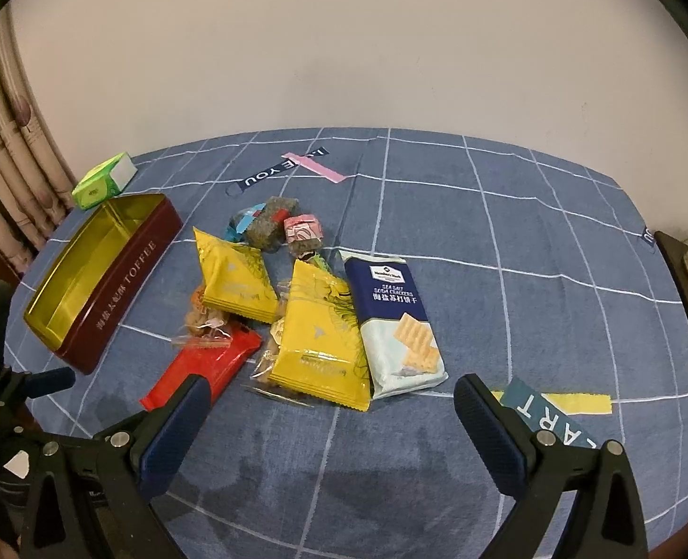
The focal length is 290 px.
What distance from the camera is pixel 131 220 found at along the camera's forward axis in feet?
1.205

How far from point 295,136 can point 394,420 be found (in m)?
0.462

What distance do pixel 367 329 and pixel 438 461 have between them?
10.3 centimetres

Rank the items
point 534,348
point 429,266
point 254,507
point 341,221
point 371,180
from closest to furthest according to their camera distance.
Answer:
point 254,507
point 534,348
point 429,266
point 341,221
point 371,180

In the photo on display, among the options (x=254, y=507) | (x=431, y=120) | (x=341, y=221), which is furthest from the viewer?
(x=431, y=120)

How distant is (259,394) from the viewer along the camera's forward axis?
0.644 feet

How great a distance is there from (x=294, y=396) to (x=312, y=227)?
138mm

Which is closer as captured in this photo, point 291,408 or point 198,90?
point 291,408

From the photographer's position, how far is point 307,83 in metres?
0.415

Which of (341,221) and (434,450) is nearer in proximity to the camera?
(434,450)

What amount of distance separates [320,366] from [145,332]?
0.193 metres

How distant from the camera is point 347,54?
36.4 centimetres

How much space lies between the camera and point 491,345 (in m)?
0.205

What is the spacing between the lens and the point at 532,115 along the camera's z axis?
356 millimetres

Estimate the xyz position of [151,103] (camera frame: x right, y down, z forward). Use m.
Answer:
(-0.428, -0.407, 0.462)

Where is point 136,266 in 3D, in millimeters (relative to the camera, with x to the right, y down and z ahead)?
(-234, -18, 270)

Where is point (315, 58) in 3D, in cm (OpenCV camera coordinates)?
(-4.3, -36.6, 37.9)

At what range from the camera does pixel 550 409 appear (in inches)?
6.46

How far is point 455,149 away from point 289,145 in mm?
265

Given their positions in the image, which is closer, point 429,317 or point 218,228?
point 429,317

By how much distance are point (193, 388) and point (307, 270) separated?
147 mm

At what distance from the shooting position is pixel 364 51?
0.357 m

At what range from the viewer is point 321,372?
178 millimetres
